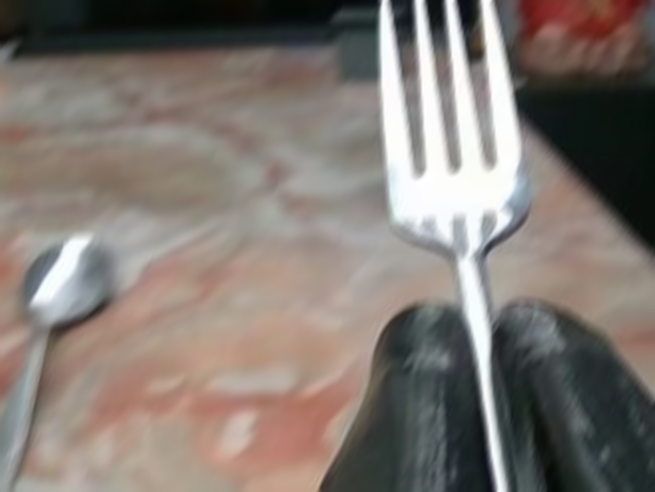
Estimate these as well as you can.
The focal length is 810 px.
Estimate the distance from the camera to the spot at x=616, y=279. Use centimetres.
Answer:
38.2 centimetres.
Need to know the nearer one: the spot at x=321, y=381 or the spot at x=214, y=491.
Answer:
The spot at x=214, y=491.
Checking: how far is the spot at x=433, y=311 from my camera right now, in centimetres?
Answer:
9.3 centimetres.
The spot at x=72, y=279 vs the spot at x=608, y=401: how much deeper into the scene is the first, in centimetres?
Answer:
29.8 centimetres.
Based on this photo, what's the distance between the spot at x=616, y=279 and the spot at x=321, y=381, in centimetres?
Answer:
16.2 centimetres.
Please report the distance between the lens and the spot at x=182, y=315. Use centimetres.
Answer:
36.9 centimetres.
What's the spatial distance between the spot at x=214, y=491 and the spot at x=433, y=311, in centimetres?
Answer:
18.7 centimetres.
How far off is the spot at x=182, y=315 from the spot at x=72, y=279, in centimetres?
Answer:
5.0 centimetres.
